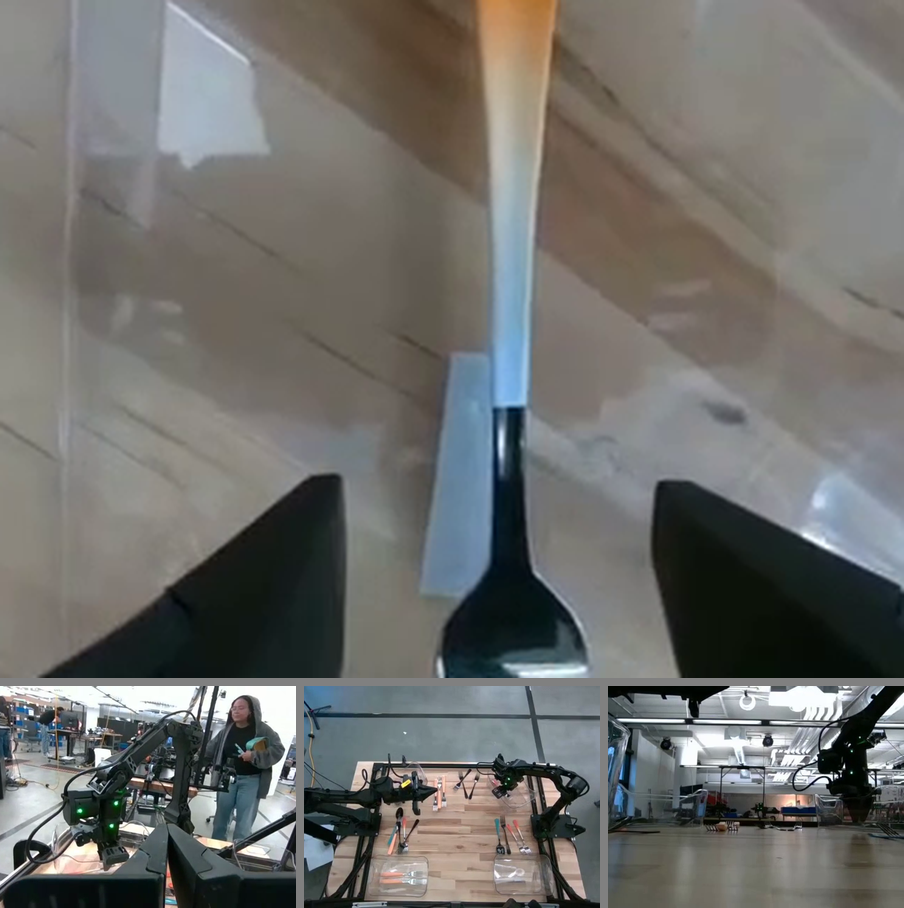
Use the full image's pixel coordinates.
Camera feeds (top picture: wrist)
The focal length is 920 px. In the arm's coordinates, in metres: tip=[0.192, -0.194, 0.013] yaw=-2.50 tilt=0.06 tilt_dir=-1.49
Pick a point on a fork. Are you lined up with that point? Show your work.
Fork: pixel (505, 358)
Going straight down, the gripper lands at: (513, 463)
Offset right in the picture: about -0.001 m
Offset up in the picture: about 0.016 m
Picture right, in the arm's axes = (cos(yaw), sin(yaw)) = (cos(-2.50), sin(-2.50)) = (-0.801, -0.598)
Picture up, in the arm's axes = (-sin(yaw), cos(yaw)) = (0.598, -0.801)
Move = offset right * picture right + offset up * picture up = -0.001 * (-0.801, -0.598) + 0.016 * (0.598, -0.801) = (0.010, -0.012) m
Goal = tip + move = (0.192, -0.194) + (0.010, -0.012) = (0.202, -0.206) m
Distance to move = sqrt(0.010^2 + (-0.012)^2) = 0.016 m
Lined up (within 0.02 m)? 0.016 < 0.02, so yes
